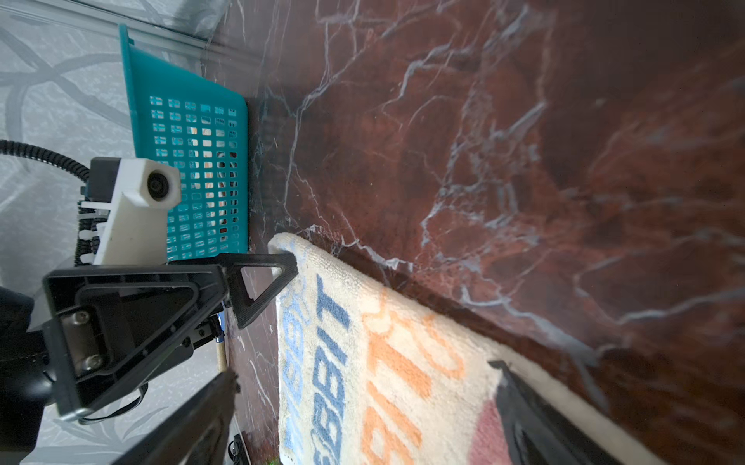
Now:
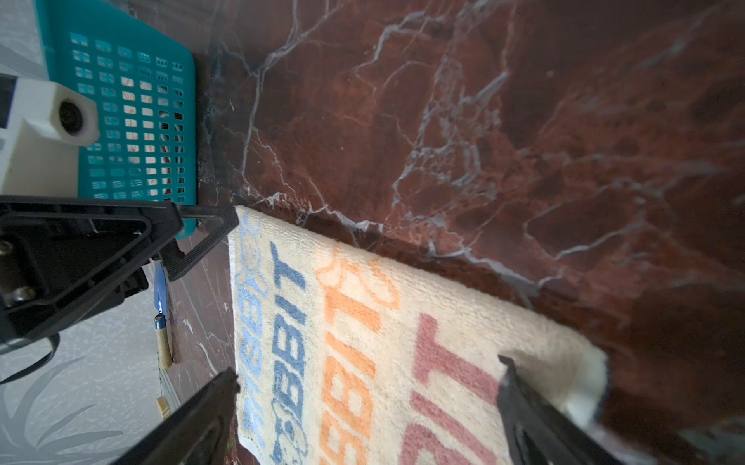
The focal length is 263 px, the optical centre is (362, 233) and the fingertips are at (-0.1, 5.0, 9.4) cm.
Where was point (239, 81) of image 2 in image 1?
[282, 120]
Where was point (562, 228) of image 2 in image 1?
[626, 286]
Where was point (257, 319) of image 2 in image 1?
[299, 345]
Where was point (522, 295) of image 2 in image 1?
[578, 362]
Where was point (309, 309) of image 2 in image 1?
[350, 351]
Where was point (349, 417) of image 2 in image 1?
out of view
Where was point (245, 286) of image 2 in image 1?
[290, 309]
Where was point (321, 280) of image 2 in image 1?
[367, 324]
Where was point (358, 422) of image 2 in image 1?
out of view
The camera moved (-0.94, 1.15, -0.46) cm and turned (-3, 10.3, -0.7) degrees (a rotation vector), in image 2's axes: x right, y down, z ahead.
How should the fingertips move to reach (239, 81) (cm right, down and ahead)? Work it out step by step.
In image 1: (282, 120)
Lens distortion: small
With the camera's turn undone = (282, 120) rotated by (3, -10.3, 0.7) degrees = (225, 92)
Shift in x = 225 - 239 = -14 px
Pixels from centre = 225 - 362 = -137 px
Depth = (focal length × move right - pixels from centre × move ahead) / shift = (263 × (-0.94) - (-137) × (-0.46)) / (-14) = (-247.22 - 63.02) / (-14) = -310.24 / (-14) = 22.2 cm
Right of the camera ≈ -10.3 cm
Down from the camera ≈ -12.1 cm
From the fingertips = (right, down, depth) - fingertips = (-10.3, -12.1, 22.2) - (-0.1, 5.0, 9.4) = (-10.2, -17.1, 12.8) cm
If I closed now, would that point be between the fingertips? no
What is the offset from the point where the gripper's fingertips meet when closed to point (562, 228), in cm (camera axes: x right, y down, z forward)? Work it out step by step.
In image 1: (626, 286)
Lens distortion: small, but non-square pixels can throw off triangulation
Estimated depth ≈ 8.7 cm
Right of the camera = (x - centre x) × depth / focal length = (562 - 362) × 8.7 / 263 = 6.6 cm
Down from the camera = (y - centre y) × depth / focal length = (228 - 233) × 8.7 / 263 = -0.2 cm
From the fingertips = (right, down, depth) - fingertips = (6.6, -0.2, 8.7) - (-0.1, 5.0, 9.4) = (6.7, -5.2, -0.7) cm
If I closed now, would that point be between the fingertips? no
